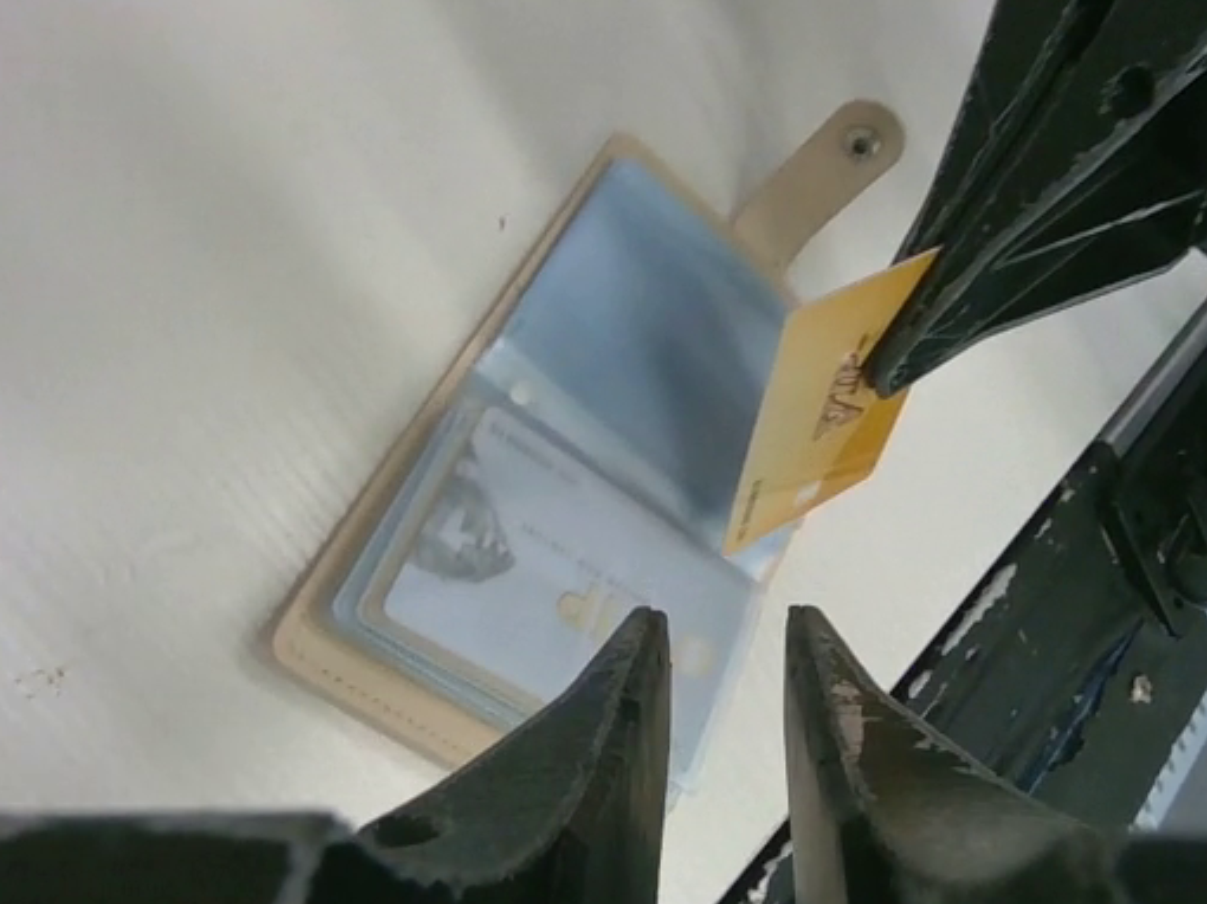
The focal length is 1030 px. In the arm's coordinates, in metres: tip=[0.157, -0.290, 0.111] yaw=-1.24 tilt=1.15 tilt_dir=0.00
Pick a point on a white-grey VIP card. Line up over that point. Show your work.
White-grey VIP card: pixel (543, 552)
Spot straight below the gripper: (480, 643)
Gap right in the image ≈ 0.015 m
Gap up in the image ≈ 0.021 m
Image right, in the arm's axes = (cos(yaw), sin(yaw)) = (cos(-1.24), sin(-1.24)) = (0.325, -0.946)
Image up, in the arm's axes = (-sin(yaw), cos(yaw)) = (0.946, 0.325)
Move = gap right * image right + gap up * image up = 0.015 * (0.325, -0.946) + 0.021 * (0.946, 0.325) = (0.025, -0.007) m
New position = tip + move = (0.157, -0.290) + (0.025, -0.007) = (0.182, -0.297) m
Distance to move = sqrt(0.025^2 + (-0.007)^2) = 0.026 m
Already lined up (within 0.02 m)? 0.026 >= 0.02, so no
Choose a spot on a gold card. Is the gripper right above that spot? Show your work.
Gold card: pixel (822, 417)
Spot straight below the gripper: (480, 643)
Gap right in the image ≈ 0.063 m
Gap up in the image ≈ 0.050 m
Image right, in the arm's axes = (cos(yaw), sin(yaw)) = (cos(-1.24), sin(-1.24)) = (0.325, -0.946)
Image up, in the arm's axes = (-sin(yaw), cos(yaw)) = (0.946, 0.325)
Move = gap right * image right + gap up * image up = 0.063 * (0.325, -0.946) + 0.050 * (0.946, 0.325) = (0.068, -0.043) m
New position = tip + move = (0.157, -0.290) + (0.068, -0.043) = (0.225, -0.333) m
Distance to move = sqrt(0.068^2 + (-0.043)^2) = 0.080 m
Lined up (within 0.02 m)? 0.080 >= 0.02, so no
